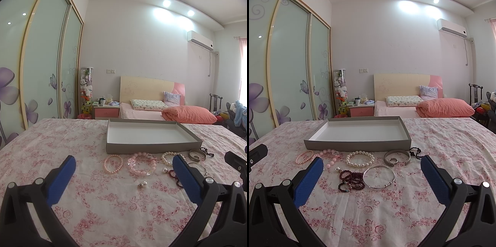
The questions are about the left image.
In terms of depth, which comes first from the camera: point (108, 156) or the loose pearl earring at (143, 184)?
The loose pearl earring at (143, 184)
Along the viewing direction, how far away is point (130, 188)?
Roughly 20.7 cm
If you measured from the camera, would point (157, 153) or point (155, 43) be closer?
Point (157, 153)
